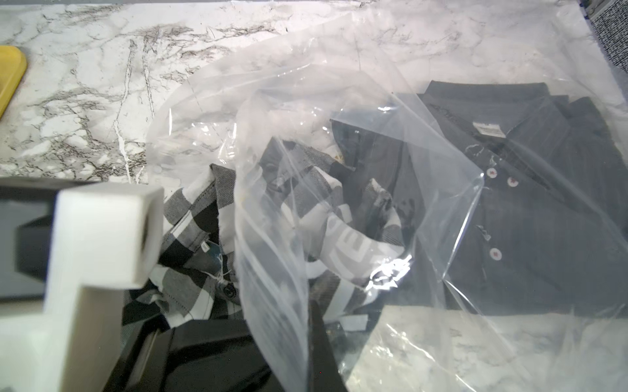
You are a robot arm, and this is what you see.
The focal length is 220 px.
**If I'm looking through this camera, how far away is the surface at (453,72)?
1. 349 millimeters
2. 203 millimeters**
1. 349 millimeters

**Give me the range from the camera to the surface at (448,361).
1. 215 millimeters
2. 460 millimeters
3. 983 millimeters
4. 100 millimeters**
1. 215 millimeters

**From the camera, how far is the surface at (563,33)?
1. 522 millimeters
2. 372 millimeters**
2. 372 millimeters

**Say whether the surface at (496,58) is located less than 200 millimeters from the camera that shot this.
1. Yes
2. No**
2. No

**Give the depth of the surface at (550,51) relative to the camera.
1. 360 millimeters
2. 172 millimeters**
1. 360 millimeters

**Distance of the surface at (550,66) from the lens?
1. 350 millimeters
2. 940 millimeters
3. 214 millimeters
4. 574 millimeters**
1. 350 millimeters

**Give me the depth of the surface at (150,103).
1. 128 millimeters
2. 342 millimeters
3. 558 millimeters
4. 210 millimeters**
2. 342 millimeters

